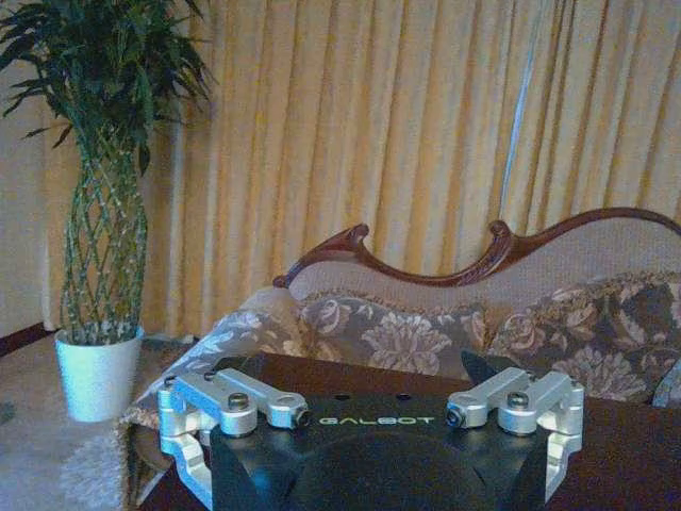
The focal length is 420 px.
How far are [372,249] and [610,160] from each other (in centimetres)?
130.1

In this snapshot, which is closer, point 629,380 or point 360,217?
point 629,380

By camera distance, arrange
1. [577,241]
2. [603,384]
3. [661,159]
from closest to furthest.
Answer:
[603,384]
[577,241]
[661,159]

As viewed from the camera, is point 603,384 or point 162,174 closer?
point 603,384

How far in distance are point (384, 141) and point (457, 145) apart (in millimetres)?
373

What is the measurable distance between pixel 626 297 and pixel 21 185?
2820 mm

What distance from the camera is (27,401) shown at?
181.4 cm

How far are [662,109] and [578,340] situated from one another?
57.48 inches

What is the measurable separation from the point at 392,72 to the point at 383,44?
14.7cm

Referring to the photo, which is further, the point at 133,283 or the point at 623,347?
the point at 133,283

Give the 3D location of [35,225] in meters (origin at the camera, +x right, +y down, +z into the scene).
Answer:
(-1.707, -0.202, 2.309)

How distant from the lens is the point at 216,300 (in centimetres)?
238.9

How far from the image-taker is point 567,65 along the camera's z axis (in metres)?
2.073

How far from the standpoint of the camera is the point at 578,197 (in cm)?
219.4

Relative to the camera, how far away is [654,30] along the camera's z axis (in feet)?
6.653

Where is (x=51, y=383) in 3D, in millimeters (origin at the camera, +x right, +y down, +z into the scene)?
(-1378, 580, 1967)

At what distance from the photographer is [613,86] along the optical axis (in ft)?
6.812

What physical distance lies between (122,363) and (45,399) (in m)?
0.455

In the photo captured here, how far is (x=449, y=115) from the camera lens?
2127mm

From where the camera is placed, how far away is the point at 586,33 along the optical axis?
2.040 meters

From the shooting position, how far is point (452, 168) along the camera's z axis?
85.51 inches

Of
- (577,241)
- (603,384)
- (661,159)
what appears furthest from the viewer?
(661,159)

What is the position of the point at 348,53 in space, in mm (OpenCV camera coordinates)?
(30, -1054, 2116)
